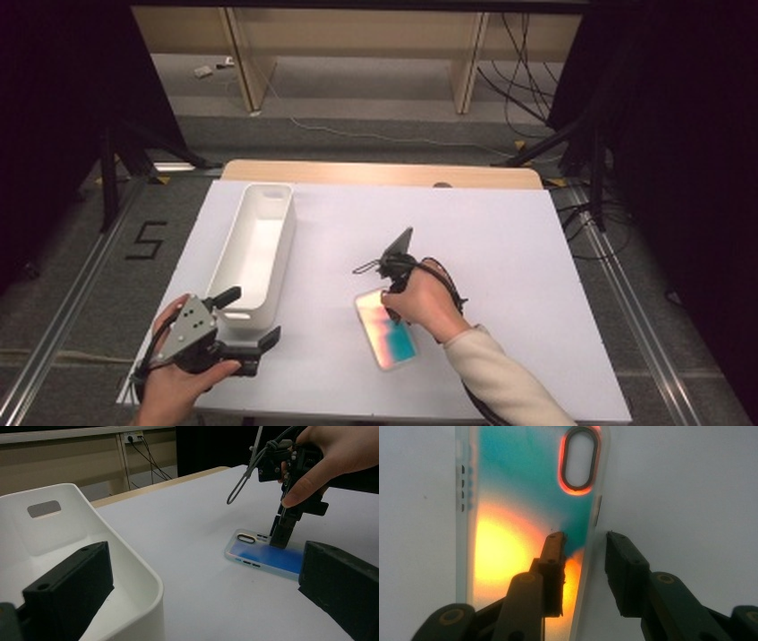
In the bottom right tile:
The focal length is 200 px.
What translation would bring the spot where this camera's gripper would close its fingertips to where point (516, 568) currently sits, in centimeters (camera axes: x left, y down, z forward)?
(4.0, 1.4, 0.5)

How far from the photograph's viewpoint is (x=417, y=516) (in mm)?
116

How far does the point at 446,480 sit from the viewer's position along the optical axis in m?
0.109

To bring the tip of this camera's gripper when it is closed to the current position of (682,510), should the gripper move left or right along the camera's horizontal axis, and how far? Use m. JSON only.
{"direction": "right", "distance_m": 0.050}

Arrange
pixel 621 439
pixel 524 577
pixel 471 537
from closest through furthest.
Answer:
pixel 524 577, pixel 621 439, pixel 471 537

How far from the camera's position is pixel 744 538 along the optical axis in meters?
0.100

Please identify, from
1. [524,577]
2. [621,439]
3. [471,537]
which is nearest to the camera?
[524,577]

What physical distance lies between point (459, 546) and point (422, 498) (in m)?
0.035

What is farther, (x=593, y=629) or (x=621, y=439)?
(x=593, y=629)

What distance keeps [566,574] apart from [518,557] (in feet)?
0.099

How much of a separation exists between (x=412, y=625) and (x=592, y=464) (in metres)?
0.162

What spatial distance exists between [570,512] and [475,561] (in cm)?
6.5

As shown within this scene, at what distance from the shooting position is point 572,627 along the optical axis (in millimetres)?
123

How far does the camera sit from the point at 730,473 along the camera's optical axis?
3.71 inches

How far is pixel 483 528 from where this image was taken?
0.372 feet

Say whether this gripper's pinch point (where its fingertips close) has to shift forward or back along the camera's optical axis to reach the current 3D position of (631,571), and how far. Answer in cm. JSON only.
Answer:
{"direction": "back", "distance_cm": 4.6}

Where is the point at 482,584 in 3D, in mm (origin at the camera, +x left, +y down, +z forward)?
(54, 32, 122)

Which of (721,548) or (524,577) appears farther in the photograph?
(721,548)

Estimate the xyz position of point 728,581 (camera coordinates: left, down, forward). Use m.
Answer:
(-0.088, 0.027, 0.106)

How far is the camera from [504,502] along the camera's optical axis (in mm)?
108

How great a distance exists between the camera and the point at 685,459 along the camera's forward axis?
9.5cm

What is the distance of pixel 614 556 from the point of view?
7.9 centimetres

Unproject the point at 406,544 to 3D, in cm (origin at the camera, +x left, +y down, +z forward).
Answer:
(10.2, 0.7, 12.1)

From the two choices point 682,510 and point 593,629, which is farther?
point 593,629

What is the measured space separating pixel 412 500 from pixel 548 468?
8.4 cm

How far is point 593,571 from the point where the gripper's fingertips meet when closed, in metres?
0.017

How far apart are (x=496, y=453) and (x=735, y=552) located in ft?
0.451
